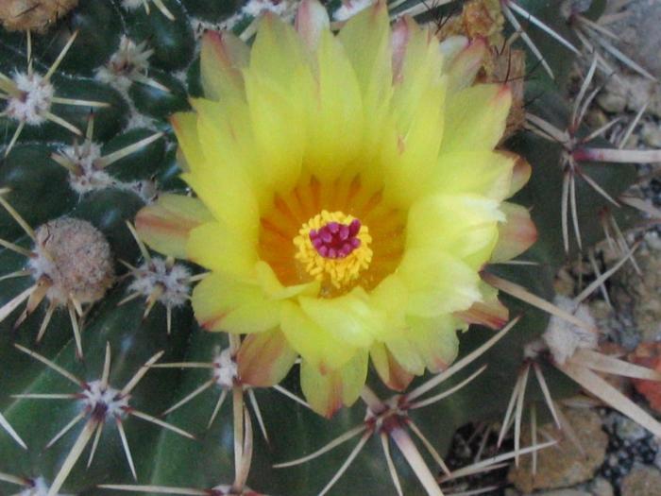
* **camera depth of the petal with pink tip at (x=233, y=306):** 211 millimeters.
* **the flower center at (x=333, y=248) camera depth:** 226 millimeters.
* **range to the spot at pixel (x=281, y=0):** 255 millimeters.
